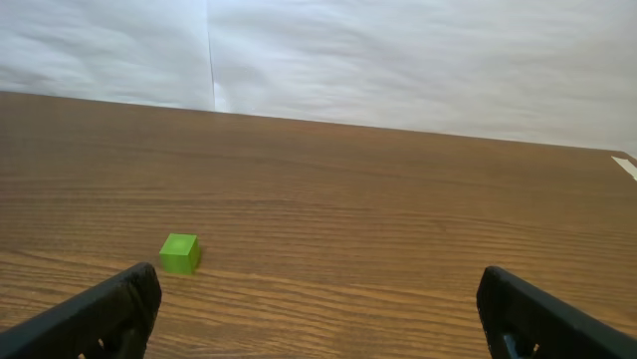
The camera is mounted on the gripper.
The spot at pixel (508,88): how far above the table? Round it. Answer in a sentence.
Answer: The spot at pixel (508,88) is 10 cm above the table.
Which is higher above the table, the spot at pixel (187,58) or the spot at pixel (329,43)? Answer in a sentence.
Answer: The one that's higher is the spot at pixel (329,43).
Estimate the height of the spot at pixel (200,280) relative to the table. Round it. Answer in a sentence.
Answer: Relative to the table, the height of the spot at pixel (200,280) is 0 cm.
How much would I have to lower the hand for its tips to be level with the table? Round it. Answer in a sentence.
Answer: The tool tip's height over the table is 17 cm.
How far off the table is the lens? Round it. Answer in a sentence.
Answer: The lens's height over the table is 25 cm.
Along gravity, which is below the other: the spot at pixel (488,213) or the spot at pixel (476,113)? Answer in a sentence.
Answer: The one that's lower is the spot at pixel (488,213).
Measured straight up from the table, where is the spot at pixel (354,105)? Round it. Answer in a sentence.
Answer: Relative to the table, the height of the spot at pixel (354,105) is 4 cm.
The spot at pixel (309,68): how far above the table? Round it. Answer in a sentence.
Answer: The spot at pixel (309,68) is 10 cm above the table.
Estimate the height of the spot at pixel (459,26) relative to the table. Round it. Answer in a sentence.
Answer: Relative to the table, the height of the spot at pixel (459,26) is 19 cm.
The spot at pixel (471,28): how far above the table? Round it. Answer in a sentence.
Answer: Relative to the table, the height of the spot at pixel (471,28) is 19 cm.
